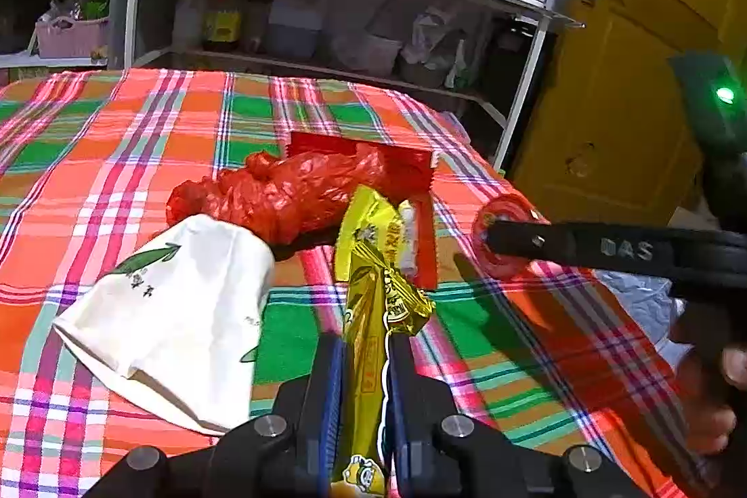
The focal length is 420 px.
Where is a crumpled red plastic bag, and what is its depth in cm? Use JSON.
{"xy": [277, 190], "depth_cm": 20.8}
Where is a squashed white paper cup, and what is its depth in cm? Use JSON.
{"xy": [175, 312], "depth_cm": 15.3}
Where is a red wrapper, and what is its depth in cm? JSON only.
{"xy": [365, 152], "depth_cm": 23.5}
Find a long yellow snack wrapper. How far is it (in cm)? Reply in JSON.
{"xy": [372, 305], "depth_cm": 12.5}
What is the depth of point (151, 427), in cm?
12.9
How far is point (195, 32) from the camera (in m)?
1.07
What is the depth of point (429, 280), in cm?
23.2
